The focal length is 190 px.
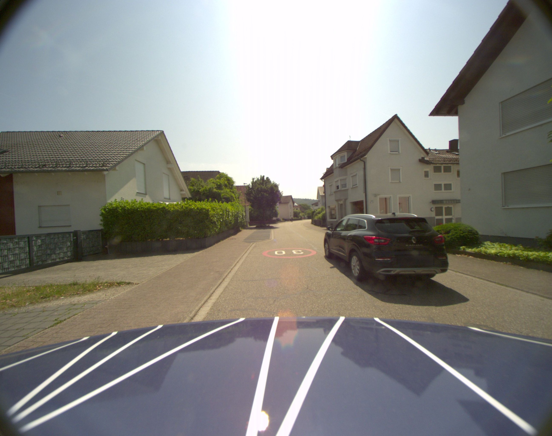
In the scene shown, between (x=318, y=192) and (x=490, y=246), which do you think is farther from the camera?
(x=318, y=192)

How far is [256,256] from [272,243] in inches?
171

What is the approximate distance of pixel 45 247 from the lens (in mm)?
7298

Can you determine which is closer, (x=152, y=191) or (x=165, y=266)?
(x=165, y=266)

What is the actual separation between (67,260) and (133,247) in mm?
2425

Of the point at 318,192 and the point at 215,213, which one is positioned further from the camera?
the point at 318,192

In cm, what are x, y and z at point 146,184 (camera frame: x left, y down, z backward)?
(925, -250, -1371)

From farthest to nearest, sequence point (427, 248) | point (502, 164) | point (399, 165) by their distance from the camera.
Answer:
point (399, 165), point (502, 164), point (427, 248)

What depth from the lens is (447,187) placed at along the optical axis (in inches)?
723

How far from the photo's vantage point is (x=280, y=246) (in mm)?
11489

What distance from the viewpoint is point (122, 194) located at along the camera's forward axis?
1131 centimetres

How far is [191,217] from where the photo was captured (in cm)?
1014

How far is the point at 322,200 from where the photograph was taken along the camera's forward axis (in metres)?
54.7

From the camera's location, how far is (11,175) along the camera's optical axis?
8839 millimetres

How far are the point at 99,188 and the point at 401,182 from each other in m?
21.3

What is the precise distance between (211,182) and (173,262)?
747 inches

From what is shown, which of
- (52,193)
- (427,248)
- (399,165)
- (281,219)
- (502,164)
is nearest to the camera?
(427,248)

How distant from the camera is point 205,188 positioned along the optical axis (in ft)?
75.4

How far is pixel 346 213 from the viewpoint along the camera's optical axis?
67.1 ft

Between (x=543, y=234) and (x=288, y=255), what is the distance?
8.68 metres

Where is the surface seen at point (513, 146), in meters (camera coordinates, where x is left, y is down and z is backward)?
(-8.67, -2.71, -7.11)

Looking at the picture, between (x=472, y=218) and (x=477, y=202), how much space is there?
73cm

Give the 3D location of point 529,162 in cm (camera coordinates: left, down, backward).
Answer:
(-873, -199, -671)
